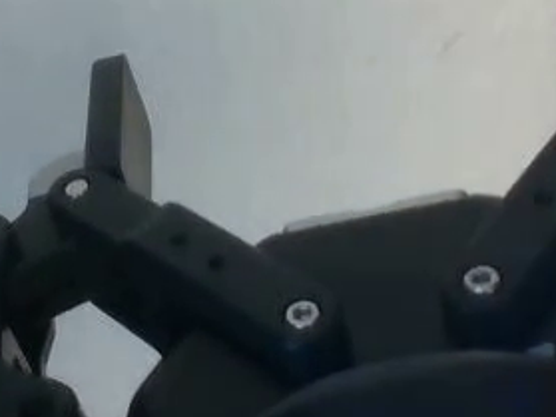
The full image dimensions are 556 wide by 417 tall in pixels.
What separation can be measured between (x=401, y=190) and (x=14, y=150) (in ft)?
0.51

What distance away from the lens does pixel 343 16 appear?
436 mm

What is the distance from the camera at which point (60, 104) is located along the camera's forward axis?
464 millimetres

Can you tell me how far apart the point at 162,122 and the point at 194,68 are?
2.9cm

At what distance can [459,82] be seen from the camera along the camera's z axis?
0.46 meters

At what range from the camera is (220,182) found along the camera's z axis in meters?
0.49

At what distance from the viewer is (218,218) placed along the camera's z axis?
1.655 feet

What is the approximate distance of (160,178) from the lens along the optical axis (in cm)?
48.9

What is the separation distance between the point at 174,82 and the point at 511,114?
0.13 m

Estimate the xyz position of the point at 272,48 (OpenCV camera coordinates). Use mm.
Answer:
(-2, -59, 445)

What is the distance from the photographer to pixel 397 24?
43.7cm

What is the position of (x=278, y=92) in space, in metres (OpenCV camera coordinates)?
(0.000, -0.044, 0.459)

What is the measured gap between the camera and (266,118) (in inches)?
18.40

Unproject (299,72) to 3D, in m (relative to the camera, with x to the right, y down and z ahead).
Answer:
(0.008, -0.051, 0.452)

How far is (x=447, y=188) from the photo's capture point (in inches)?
19.29

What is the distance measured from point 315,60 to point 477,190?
0.297 ft
